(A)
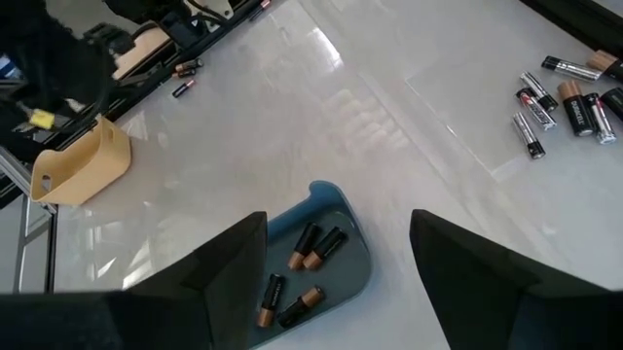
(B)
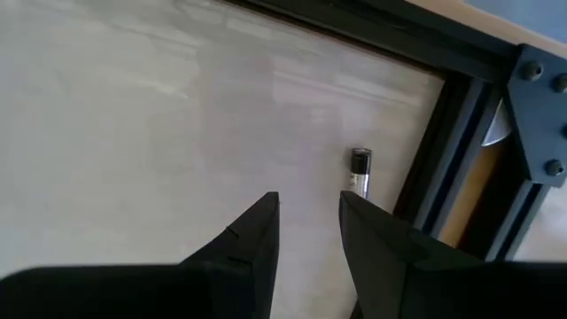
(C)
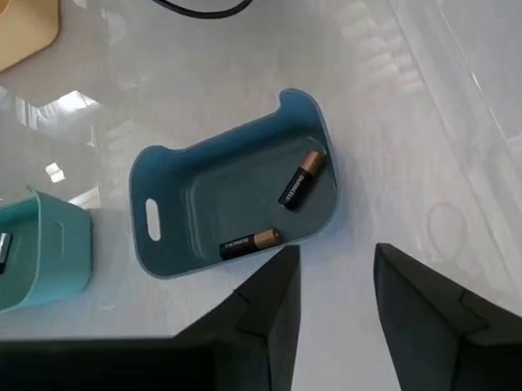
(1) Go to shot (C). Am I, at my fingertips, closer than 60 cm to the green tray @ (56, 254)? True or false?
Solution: true
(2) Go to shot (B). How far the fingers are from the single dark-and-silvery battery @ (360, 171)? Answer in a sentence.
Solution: Distance is 5.8 cm.
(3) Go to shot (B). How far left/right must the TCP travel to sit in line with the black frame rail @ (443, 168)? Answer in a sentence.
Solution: It's 7.6 cm right.
